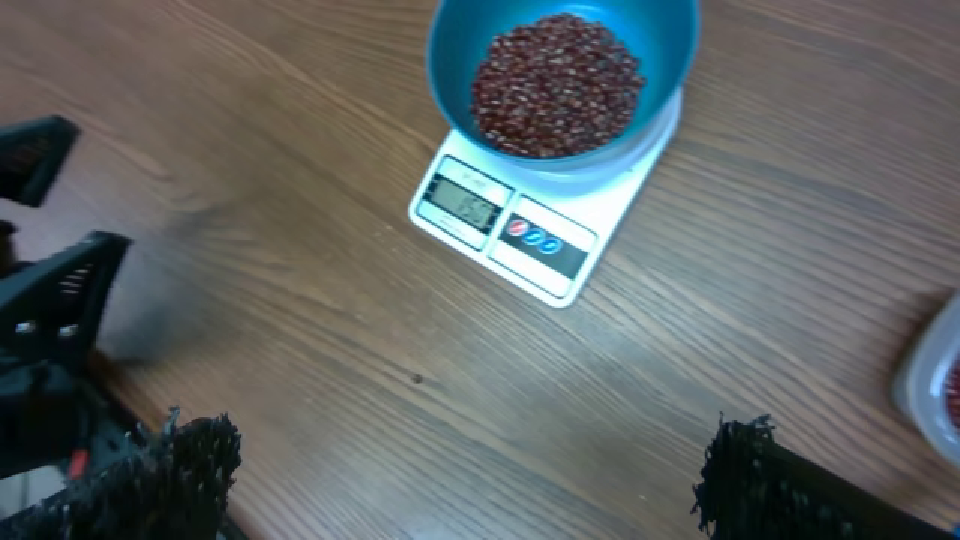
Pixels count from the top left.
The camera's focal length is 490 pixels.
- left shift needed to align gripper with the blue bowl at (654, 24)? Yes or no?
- No
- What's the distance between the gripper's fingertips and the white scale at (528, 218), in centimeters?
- 28.9 cm
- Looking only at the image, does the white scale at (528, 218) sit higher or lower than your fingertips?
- Higher
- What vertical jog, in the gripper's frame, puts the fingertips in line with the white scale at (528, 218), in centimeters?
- Down: 4.9 cm
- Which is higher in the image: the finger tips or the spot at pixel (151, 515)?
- The finger tips
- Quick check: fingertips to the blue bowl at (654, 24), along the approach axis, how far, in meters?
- 0.294 m
